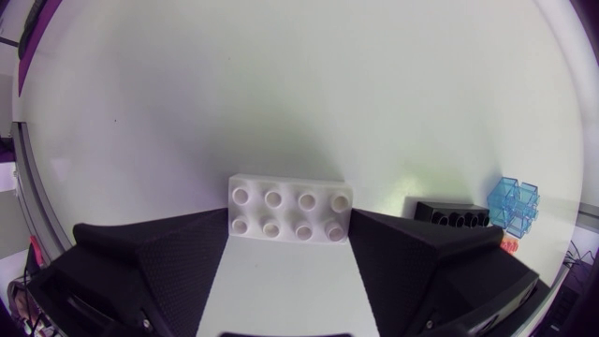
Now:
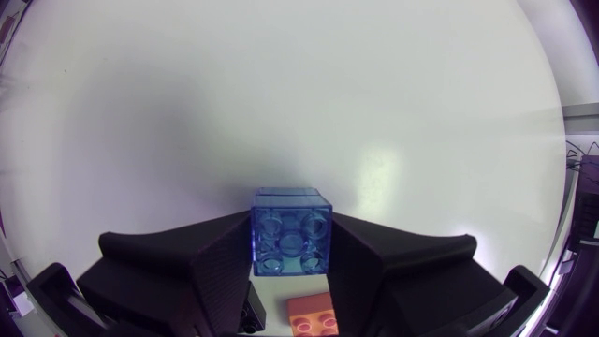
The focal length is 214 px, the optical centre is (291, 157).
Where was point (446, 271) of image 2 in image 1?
on the gripper
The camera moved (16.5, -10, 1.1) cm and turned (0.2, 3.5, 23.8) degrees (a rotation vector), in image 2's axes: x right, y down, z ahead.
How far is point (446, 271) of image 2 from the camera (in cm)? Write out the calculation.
In image 1: it moves with the camera, so can't triangulate
Depth by eye ≈ 3.4 cm
